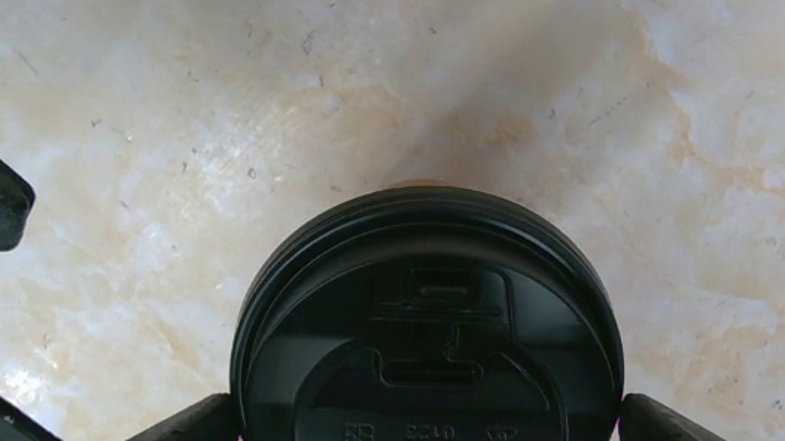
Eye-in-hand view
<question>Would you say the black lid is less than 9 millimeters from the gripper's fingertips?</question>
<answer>No</answer>
